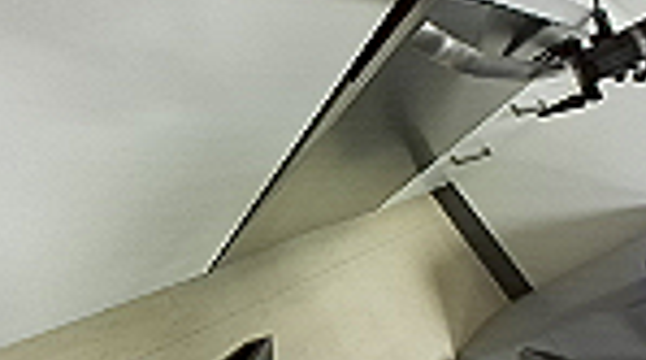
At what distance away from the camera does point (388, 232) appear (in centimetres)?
145.6

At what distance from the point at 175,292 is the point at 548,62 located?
0.914 m

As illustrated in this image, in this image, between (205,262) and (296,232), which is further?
(296,232)

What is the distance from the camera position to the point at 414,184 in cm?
131.4

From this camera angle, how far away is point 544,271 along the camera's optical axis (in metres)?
1.475

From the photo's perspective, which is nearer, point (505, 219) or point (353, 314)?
point (353, 314)

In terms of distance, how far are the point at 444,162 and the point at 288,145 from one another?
2.600 ft

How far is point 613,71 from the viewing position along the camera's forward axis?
2.096ft

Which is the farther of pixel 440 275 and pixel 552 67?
pixel 440 275

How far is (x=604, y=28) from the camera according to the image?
0.657 m

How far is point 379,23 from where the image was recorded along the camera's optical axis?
1.408ft

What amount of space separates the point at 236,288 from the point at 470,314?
2.868 feet

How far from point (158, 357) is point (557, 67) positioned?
3.178ft

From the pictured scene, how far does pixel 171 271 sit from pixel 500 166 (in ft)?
4.095

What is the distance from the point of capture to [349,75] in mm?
486

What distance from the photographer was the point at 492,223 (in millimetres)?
1582

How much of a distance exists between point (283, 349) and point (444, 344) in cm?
56.9

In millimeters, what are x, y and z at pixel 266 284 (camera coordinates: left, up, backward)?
(155, -287, -1079)

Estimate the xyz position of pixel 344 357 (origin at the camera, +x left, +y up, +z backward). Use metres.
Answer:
(-0.059, -0.485, -1.064)

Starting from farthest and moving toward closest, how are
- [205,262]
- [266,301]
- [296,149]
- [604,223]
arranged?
[604,223] > [266,301] > [205,262] > [296,149]

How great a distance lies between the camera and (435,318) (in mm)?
1315

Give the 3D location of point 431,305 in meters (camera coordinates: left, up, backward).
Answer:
(-0.372, -0.432, -1.340)

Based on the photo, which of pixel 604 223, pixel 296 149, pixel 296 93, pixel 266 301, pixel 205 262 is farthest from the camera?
pixel 604 223
